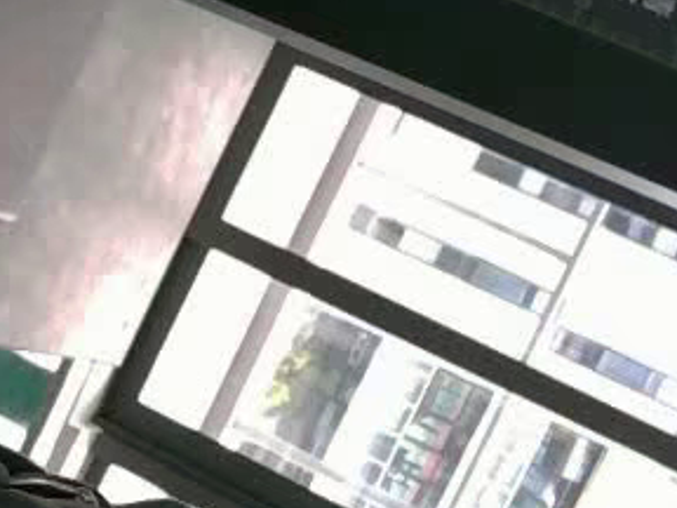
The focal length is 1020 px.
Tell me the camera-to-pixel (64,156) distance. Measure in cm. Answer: ~64 centimeters
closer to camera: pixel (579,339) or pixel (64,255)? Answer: Pixel (64,255)
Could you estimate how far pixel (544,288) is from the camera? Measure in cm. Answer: ~226 centimeters
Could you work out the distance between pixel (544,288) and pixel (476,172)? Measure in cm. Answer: ~30 centimeters
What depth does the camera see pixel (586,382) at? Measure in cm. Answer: ~221 centimeters
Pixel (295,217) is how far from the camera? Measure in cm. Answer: ~240 centimeters
